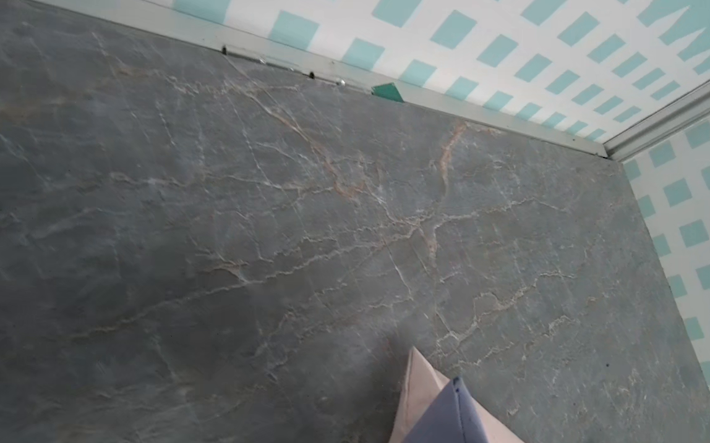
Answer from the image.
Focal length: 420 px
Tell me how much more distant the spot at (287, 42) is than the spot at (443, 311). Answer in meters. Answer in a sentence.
Compared with the spot at (443, 311), the spot at (287, 42) is farther from the lens by 0.051m.
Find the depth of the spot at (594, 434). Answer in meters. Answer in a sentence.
The spot at (594, 434) is at a depth of 0.310m.
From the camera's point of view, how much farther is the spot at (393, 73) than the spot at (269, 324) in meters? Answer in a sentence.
The difference in camera distance, the spot at (393, 73) minus the spot at (269, 324), is 0.173m.
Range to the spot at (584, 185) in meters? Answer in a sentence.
Relative to the camera, the spot at (584, 185) sits at a depth of 0.481m.
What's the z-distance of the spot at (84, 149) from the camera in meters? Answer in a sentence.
The spot at (84, 149) lies at roughly 0.193m from the camera.
